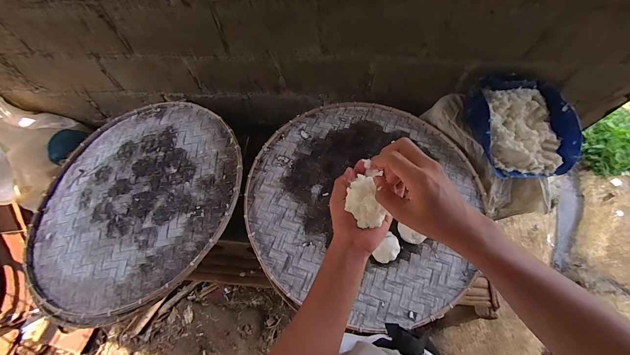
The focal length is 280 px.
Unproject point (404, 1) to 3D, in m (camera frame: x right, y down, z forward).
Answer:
(0.233, -0.457, 0.716)

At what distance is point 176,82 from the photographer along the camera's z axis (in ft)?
3.295

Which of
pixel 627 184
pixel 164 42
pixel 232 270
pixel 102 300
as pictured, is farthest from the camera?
pixel 627 184

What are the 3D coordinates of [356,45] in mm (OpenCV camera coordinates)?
(128, -408, 852)

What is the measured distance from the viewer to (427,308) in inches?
27.67

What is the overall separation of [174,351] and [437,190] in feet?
4.448

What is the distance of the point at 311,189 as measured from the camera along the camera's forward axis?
33.25 inches

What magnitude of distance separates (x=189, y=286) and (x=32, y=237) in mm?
617

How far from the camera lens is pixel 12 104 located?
1.084 m

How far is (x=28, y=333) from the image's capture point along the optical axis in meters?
1.193

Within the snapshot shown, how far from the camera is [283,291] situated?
707 millimetres

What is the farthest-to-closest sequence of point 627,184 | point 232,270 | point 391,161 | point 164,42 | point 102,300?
1. point 627,184
2. point 232,270
3. point 164,42
4. point 102,300
5. point 391,161

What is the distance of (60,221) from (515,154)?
141.0 cm

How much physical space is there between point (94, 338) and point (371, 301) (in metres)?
1.267

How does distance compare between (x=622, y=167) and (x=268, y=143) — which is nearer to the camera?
(x=268, y=143)

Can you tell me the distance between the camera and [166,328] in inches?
48.38

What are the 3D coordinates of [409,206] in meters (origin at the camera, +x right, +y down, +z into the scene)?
(0.114, 0.035, 0.332)

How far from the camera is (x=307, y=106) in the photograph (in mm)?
1095

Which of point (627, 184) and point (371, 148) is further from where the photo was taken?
point (627, 184)

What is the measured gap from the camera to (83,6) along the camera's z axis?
0.733 metres

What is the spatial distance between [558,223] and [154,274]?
1.881m

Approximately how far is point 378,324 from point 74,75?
4.187ft

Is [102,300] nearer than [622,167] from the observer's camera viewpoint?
Yes
